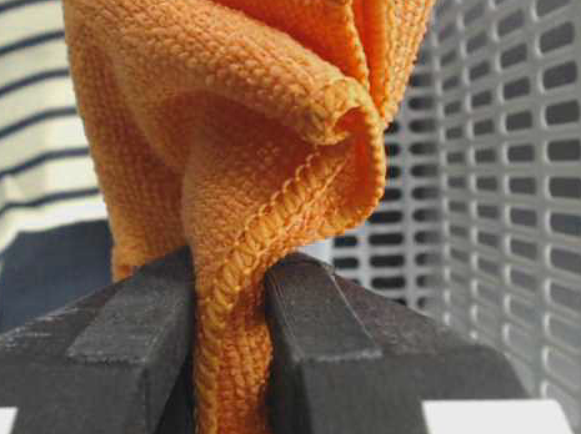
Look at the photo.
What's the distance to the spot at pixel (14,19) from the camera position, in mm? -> Roughly 384 mm from the viewpoint.
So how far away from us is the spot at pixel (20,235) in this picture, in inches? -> Roughly 15 in from the viewpoint.
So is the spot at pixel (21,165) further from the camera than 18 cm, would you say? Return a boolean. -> true
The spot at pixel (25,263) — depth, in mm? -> Around 372 mm.
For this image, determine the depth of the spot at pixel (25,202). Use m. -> Close to 0.37 m.
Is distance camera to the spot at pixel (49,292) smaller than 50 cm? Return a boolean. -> true
